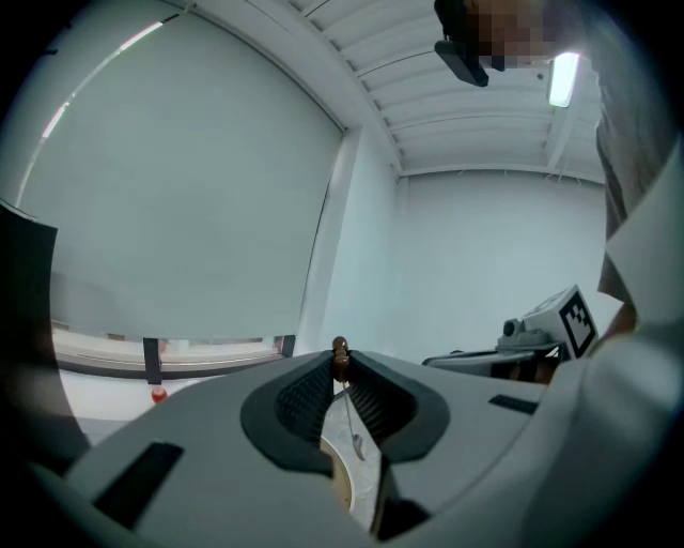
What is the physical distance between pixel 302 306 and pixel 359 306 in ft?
1.633

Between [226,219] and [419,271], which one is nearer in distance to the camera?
[226,219]

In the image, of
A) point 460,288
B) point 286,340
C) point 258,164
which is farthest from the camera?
point 460,288

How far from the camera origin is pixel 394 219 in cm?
193.0

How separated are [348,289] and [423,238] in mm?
1141

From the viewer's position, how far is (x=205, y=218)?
60.0cm

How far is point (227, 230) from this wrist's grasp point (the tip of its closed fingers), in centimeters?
86.5

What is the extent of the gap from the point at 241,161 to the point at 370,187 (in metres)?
1.075

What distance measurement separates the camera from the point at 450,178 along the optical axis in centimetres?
162.5

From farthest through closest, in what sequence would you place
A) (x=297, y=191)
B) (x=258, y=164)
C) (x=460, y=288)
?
(x=460, y=288) > (x=297, y=191) > (x=258, y=164)

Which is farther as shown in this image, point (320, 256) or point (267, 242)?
point (320, 256)

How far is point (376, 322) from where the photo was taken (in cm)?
169.5

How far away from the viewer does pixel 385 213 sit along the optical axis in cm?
167.0

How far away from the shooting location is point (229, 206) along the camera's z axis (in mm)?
682

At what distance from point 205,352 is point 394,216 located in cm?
226.7

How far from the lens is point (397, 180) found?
1932mm

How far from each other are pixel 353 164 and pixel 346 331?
135.0 centimetres

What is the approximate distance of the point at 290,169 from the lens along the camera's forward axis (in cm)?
93.1

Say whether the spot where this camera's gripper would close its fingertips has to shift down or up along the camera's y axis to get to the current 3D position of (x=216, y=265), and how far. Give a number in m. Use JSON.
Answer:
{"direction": "up", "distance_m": 0.087}

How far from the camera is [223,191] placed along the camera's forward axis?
64.5cm

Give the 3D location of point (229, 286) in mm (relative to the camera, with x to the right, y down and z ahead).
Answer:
(-580, 69, 729)

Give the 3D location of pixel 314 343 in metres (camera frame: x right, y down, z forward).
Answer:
(-0.189, 0.478, 1.042)

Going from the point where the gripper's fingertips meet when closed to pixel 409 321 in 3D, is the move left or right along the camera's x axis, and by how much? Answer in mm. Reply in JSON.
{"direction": "right", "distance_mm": 727}

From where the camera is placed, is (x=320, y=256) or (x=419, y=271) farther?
(x=419, y=271)

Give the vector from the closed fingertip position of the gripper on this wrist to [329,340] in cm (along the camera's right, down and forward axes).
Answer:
(-9.9, 43.2, 99.1)

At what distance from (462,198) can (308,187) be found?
1.719 metres

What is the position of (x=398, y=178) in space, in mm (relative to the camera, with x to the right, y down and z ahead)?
(749, -1279, 1938)
